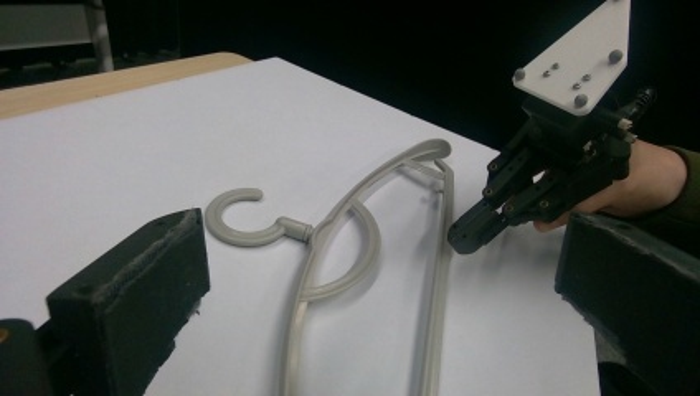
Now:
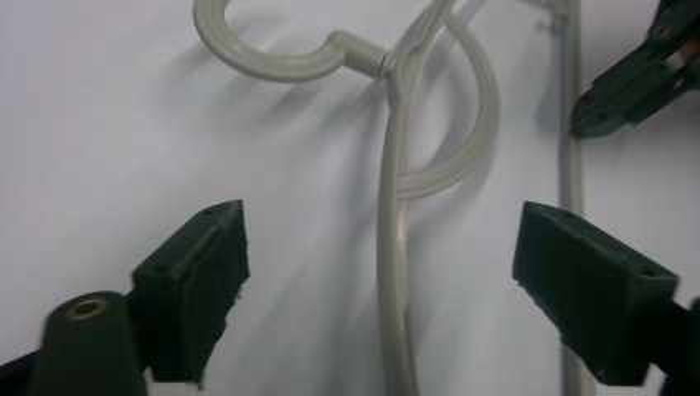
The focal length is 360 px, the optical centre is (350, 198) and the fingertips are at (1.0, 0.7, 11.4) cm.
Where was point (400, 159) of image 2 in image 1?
[305, 280]
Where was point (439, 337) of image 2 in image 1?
[324, 387]
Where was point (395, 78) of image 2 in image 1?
[311, 239]
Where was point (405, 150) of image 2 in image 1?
[310, 276]
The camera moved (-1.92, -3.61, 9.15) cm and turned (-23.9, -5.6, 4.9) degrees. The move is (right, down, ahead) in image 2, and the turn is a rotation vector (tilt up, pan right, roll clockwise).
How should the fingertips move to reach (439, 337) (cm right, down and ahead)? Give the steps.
Same point in image 1: (324, 387)
Lens distortion: small
Corrected for the turn = (324, 387) rotated by (23.9, 5.6, -4.9) degrees = (369, 222)
Parallax in y = 222 - 337 = -115 px
Pixels from centre = 222 - 198 = 24 px
Depth = (focal length * move down - pixels from centre * move ahead) / parallax = (360 * (-3.61) - 24 * 9.15) / (-115) = (-1299.6 - 219.6) / (-115) = -1519.2 / (-115) = 13.2 cm
Right of the camera = (x - centre x) * depth / focal length = (439 - 350) * 13.2 / 360 = 3.3 cm
Down from the camera = (y - centre y) * depth / focal length = (337 - 198) * 13.2 / 360 = 5.1 cm
From the fingertips = (right, down, depth) - fingertips = (3.3, 5.1, 13.2) - (1.0, 0.7, 11.4) = (2.3, 4.4, 1.8) cm
Between the fingers? no
